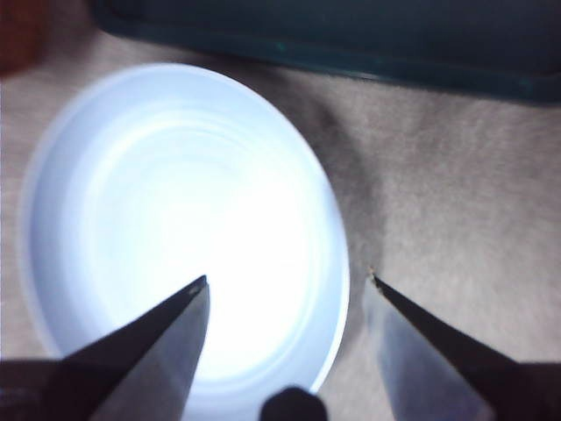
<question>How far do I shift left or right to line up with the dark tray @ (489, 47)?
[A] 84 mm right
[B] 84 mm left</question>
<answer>A</answer>
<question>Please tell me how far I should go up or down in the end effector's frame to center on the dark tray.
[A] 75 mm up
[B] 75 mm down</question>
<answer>A</answer>
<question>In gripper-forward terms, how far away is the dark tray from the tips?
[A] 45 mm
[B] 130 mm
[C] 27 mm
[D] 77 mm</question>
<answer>D</answer>
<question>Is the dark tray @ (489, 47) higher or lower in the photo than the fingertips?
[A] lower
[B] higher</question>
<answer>B</answer>
